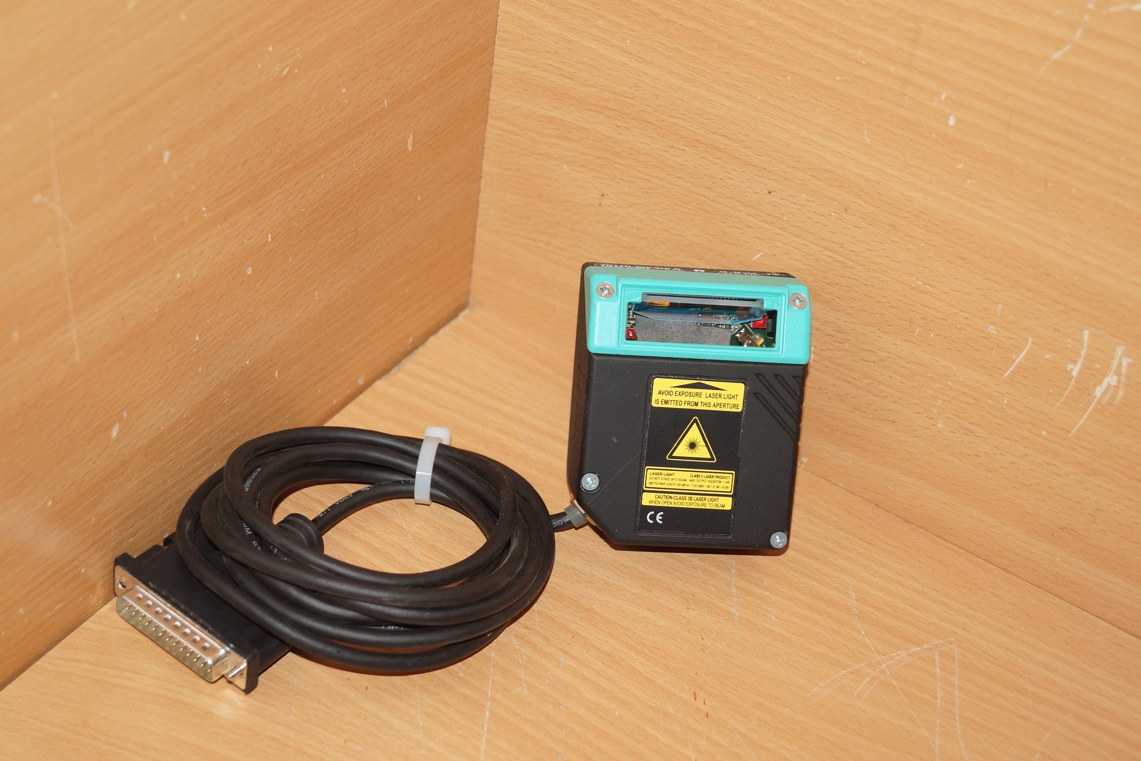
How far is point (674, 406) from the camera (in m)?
0.612
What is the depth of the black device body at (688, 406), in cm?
62.9
